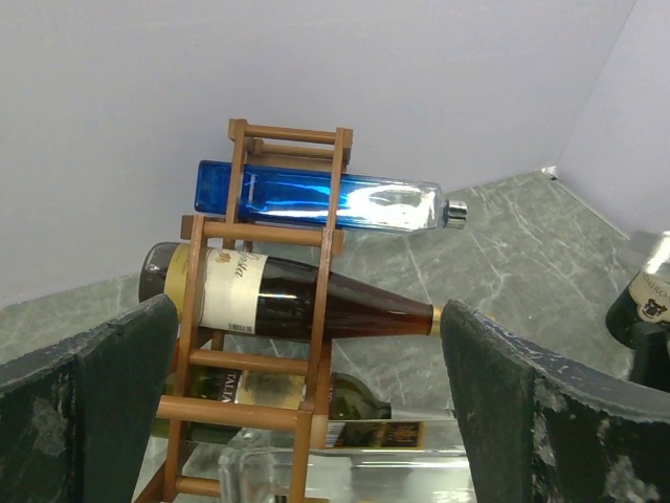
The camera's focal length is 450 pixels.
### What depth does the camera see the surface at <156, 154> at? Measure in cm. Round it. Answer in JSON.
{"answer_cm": 54}

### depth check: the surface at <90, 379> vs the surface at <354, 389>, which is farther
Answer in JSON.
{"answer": "surface at <354, 389>"}

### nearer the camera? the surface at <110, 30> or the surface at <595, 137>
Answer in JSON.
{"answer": "surface at <110, 30>"}

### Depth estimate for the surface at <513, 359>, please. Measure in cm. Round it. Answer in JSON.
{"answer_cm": 10}

